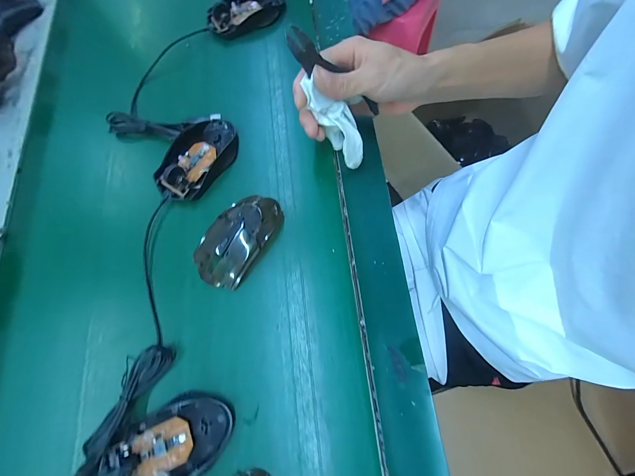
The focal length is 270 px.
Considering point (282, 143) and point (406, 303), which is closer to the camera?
point (406, 303)

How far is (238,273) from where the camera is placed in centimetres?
28.3

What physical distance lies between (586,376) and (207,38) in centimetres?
68.5

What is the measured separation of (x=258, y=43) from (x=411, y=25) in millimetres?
620

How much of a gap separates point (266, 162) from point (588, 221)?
33.7 centimetres

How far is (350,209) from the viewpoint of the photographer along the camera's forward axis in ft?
1.024

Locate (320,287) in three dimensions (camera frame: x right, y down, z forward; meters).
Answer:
(0.003, 0.051, 0.286)

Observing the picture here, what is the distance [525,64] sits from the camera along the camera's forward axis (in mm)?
286

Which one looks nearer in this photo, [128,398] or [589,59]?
[589,59]

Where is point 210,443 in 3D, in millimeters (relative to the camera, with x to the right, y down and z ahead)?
(-95, 183, 244)

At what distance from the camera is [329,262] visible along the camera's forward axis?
0.960 ft

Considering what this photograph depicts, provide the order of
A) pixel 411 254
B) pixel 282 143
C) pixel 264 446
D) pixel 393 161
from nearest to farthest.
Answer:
1. pixel 264 446
2. pixel 282 143
3. pixel 411 254
4. pixel 393 161

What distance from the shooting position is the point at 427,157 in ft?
2.476

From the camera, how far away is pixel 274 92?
0.360 meters

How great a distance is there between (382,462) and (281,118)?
0.380 m

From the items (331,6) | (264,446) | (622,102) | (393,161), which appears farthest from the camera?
(393,161)

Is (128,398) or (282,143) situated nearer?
(128,398)

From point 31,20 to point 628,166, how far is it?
2.473 feet

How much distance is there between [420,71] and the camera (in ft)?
0.847

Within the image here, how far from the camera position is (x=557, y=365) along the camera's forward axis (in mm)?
364

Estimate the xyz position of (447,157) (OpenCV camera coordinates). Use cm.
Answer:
(35.4, -22.0, 74.7)

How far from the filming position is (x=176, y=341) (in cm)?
28.2

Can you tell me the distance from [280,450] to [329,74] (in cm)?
33.6
